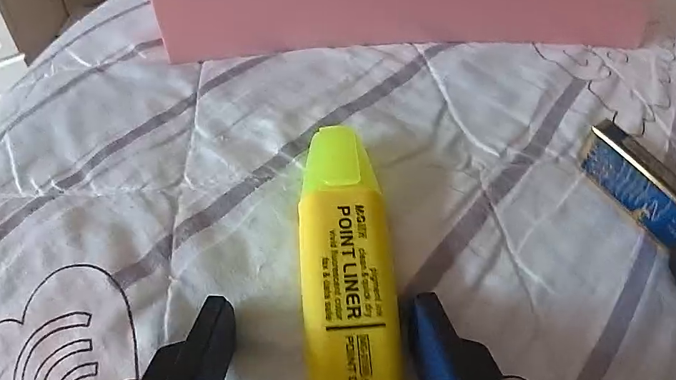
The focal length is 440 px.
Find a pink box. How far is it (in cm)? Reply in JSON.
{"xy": [399, 8], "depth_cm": 19.7}
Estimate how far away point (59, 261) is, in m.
0.132
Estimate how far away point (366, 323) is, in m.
0.098
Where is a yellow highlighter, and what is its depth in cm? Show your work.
Position in the image: (349, 287)
Opposite edges: (300, 294), (396, 286)
Size in the image = √((396 - 300)² + (294 - 286)²) = 96 px
True size ≈ 2.3 cm
Depth = focal length · true size / size in the image = 440 · 2.3 / 96 = 10.5 cm
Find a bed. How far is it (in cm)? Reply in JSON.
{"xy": [98, 167], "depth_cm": 16.1}
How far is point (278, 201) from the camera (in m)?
0.145
